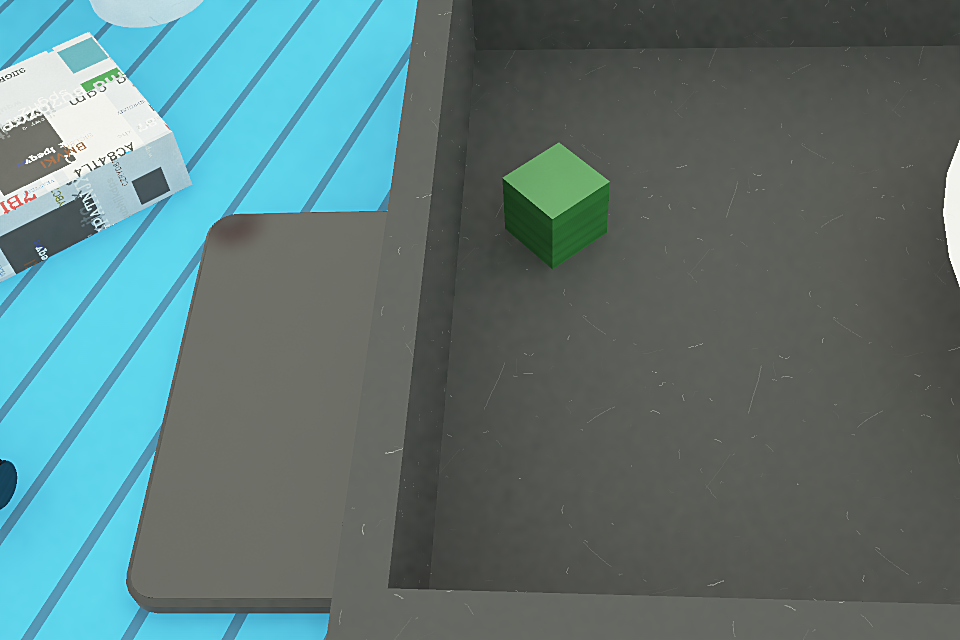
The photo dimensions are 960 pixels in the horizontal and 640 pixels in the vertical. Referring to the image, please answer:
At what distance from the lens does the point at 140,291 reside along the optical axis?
0.395m

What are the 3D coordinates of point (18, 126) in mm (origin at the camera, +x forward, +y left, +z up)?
(409, 175, 73)

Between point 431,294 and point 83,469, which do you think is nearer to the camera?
point 431,294

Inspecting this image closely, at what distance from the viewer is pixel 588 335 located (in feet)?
1.208

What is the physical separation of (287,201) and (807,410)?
0.682 ft

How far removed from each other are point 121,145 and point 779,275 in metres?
0.244

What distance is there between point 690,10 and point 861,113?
8.0 centimetres

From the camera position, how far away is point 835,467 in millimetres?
333

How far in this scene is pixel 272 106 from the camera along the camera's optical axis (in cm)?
45.3

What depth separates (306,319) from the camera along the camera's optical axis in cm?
37.2

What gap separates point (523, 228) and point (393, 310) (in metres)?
0.111

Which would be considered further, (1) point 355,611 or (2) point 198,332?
(2) point 198,332

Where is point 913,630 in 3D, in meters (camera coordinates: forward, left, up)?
(0.228, -0.091, -0.065)

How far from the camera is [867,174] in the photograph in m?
0.407

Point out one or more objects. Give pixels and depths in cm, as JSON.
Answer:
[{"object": "phone", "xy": [261, 418], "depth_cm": 34.9}]

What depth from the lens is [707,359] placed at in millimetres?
360

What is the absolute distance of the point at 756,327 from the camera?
366 mm

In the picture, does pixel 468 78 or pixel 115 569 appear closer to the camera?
pixel 115 569
